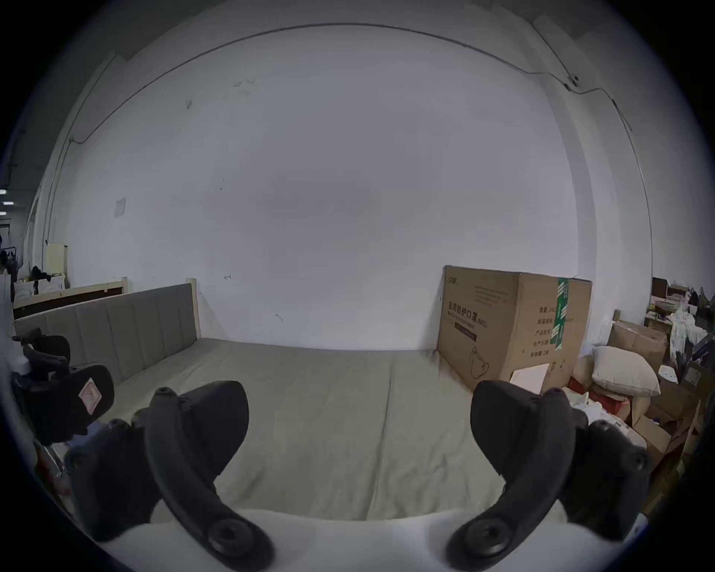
Of the point at (312,452) and the point at (483,224), the one farther from the camera is the point at (483,224).
Measured from the camera, the point at (283,169) is 102.9 cm away.
Measured from the camera, the point at (447,337) is 104.6 cm away.
From where the picture was taken, the point at (207,187) is about 101.8 cm away.
